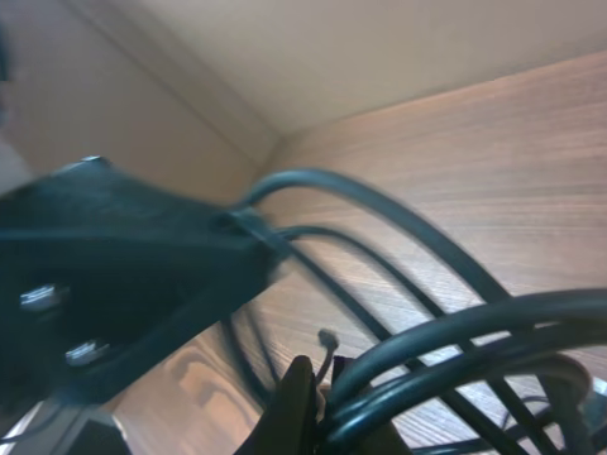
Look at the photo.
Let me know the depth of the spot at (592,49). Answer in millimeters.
It's roughly 524 millimeters from the lens.
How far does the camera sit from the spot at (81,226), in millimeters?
It's roughly 109 millimeters from the lens.
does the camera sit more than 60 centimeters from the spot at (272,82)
yes
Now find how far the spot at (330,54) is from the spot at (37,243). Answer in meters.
Best guess: 0.774 meters.
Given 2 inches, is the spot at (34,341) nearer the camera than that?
no
